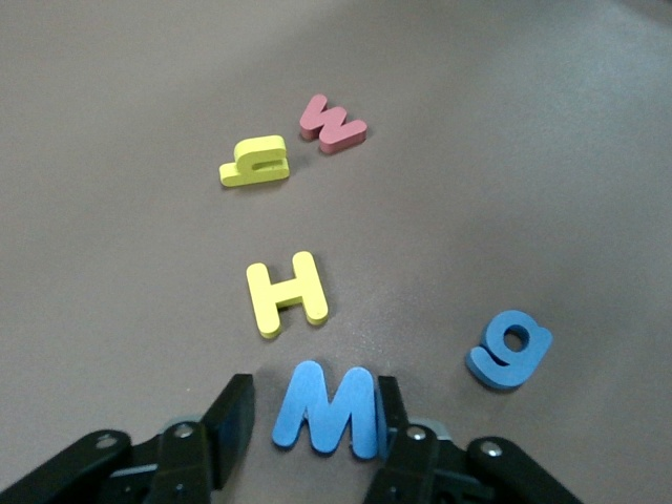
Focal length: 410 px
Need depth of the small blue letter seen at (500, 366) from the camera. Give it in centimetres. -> 15.9 cm
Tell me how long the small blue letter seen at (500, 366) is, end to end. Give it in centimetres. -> 3.3 cm
